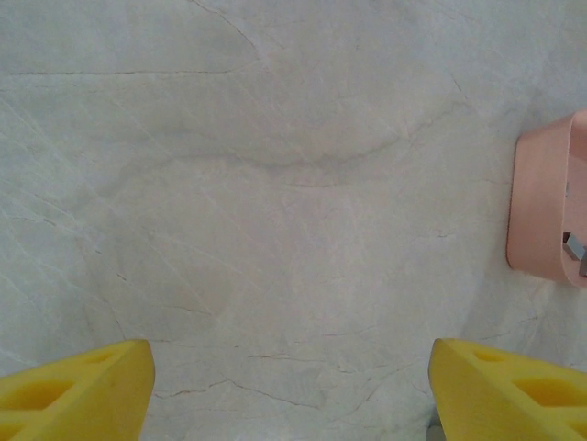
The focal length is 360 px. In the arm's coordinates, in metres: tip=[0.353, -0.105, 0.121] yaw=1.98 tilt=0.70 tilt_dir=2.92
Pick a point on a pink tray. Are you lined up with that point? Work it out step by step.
Pink tray: at (551, 152)
Going straight down, the gripper lands at: (201, 307)
Error right in the picture ≈ 0.242 m
Error up in the picture ≈ 0.100 m
Picture right, in the arm's axes = (cos(yaw), sin(yaw)) = (cos(1.98), sin(1.98)) = (-0.398, 0.917)
Picture up, in the arm's axes = (-sin(yaw), cos(yaw)) = (-0.917, -0.398)
Move = error right · picture right + error up · picture up = 0.242 · (-0.398, 0.917) + 0.100 · (-0.917, -0.398) = (-0.188, 0.182) m
New position = tip + move = (0.353, -0.105) + (-0.188, 0.182) = (0.165, 0.077) m
Length of the move = √((-0.188)² + 0.182²) = 0.262 m
Lined up (within 0.02 m)? 0.262 ≥ 0.02, so no
